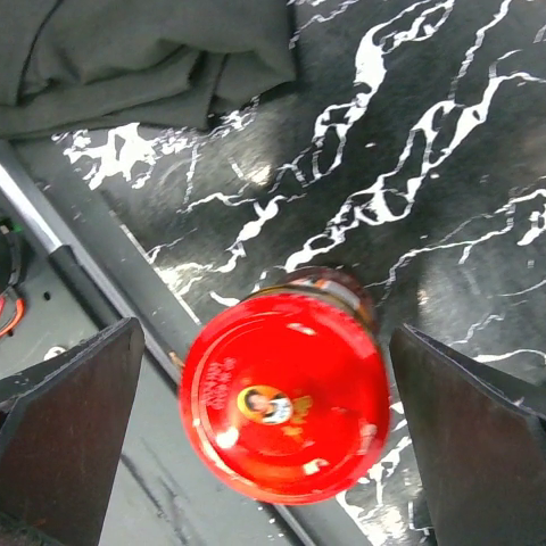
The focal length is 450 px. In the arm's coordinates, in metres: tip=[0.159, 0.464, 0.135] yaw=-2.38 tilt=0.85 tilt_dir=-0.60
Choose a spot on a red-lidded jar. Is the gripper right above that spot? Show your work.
Red-lidded jar: at (286, 393)
Going straight down, the gripper lands at: (261, 335)
Gap right in the image ≈ 0.012 m
Gap up in the image ≈ -0.013 m
Image right, in the arm's axes = (cos(yaw), sin(yaw)) = (cos(-2.38), sin(-2.38)) = (-0.724, -0.690)
Image up, in the arm's axes = (-sin(yaw), cos(yaw)) = (0.690, -0.724)
Move = gap right × image right + gap up × image up = 0.012 × (-0.724, -0.690) + (-0.013) × (0.690, -0.724) = (-0.018, 0.001) m
Target = tip + move = (0.159, 0.464) + (-0.018, 0.001) = (0.141, 0.465) m
Length of the move = √((-0.018)² + 0.001²) = 0.018 m
Lined up (within 0.02 m)? 0.018 < 0.02, so yes
